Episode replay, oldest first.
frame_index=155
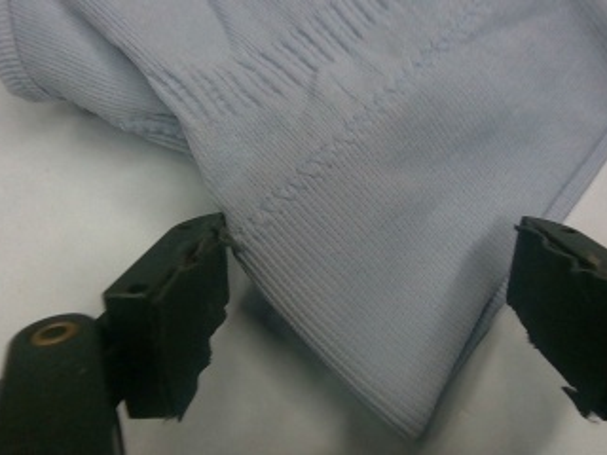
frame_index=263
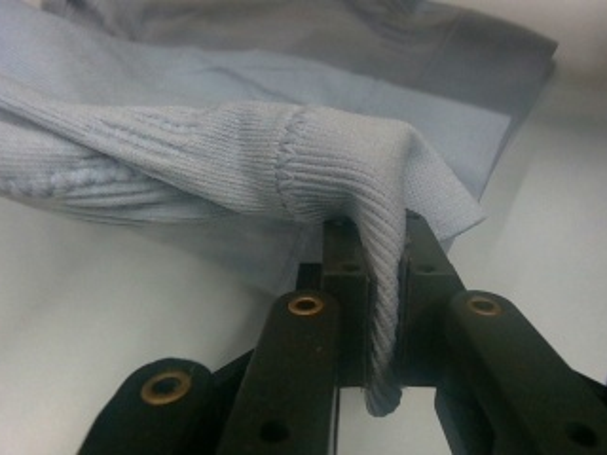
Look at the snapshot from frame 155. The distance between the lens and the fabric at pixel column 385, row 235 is ten centimetres.
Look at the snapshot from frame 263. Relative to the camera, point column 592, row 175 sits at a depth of nineteen centimetres.
